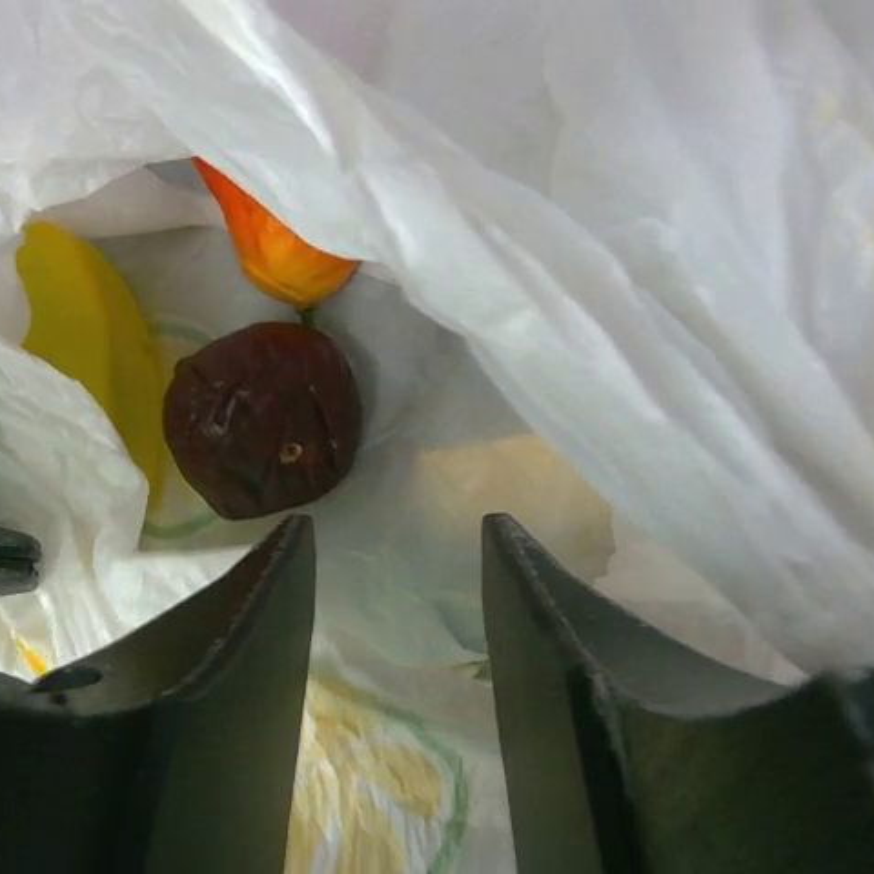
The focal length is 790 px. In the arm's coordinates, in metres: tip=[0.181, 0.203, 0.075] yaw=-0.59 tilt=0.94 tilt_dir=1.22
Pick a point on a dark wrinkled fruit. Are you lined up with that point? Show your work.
Dark wrinkled fruit: at (263, 401)
Going straight down, the gripper lands at: (471, 509)
Offset right in the image ≈ -0.046 m
Offset up in the image ≈ 0.028 m
Image right, in the arm's axes = (cos(yaw), sin(yaw)) = (cos(-0.59), sin(-0.59)) = (0.831, -0.556)
Image up, in the arm's axes = (-sin(yaw), cos(yaw)) = (0.556, 0.831)
Move = offset right · image right + offset up · image up = -0.046 · (0.831, -0.556) + 0.028 · (0.556, 0.831) = (-0.023, 0.049) m
New position = tip + move = (0.181, 0.203) + (-0.023, 0.049) = (0.158, 0.252) m
Length of the move = √((-0.023)² + 0.049²) = 0.054 m
Lined up (within 0.02 m)? 0.054 ≥ 0.02, so no
